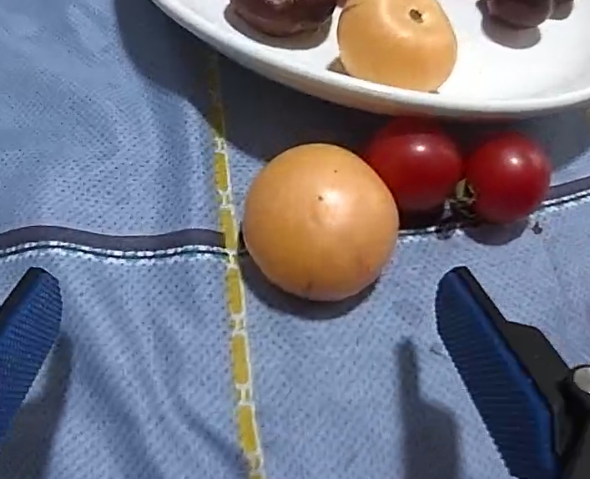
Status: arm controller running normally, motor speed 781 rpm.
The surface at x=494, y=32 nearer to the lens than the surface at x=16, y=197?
No
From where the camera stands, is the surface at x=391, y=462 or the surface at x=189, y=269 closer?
surface at x=391, y=462
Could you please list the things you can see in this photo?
Orange and red round fruits, dark round items, white plate, blue cloth, gripper fingers
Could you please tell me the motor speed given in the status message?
The motor speed is 781 rpm.
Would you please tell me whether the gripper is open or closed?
The gripper is open, with its two fingers spread apart.
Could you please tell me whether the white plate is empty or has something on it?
It has items on it
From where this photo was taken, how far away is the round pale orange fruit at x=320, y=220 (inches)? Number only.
5.2
